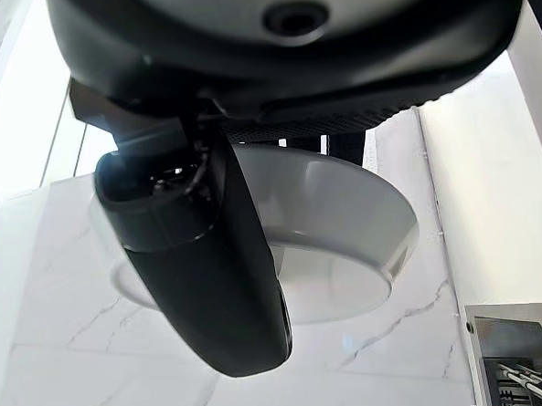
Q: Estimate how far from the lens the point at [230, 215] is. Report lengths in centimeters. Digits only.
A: 6.4
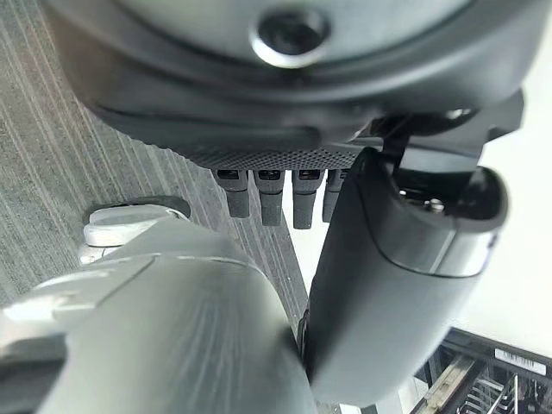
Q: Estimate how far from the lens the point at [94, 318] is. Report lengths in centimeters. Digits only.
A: 7.1
